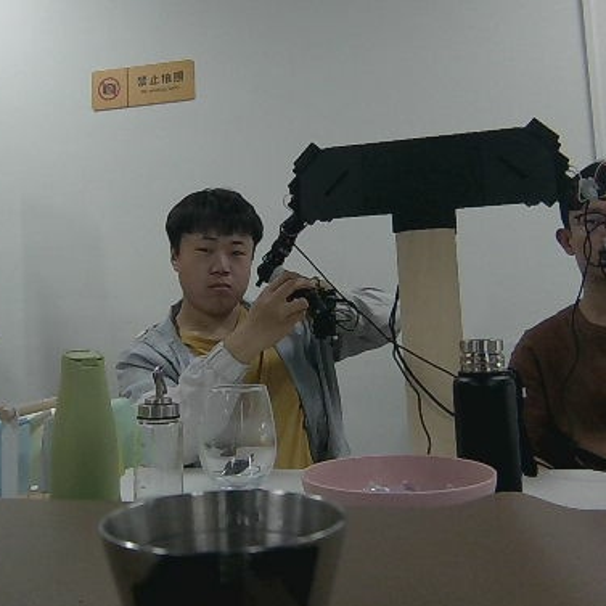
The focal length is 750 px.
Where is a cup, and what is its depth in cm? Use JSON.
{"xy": [217, 566], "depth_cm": 12.3}
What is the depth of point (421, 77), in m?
2.529
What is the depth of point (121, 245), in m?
2.729
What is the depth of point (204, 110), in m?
2.700
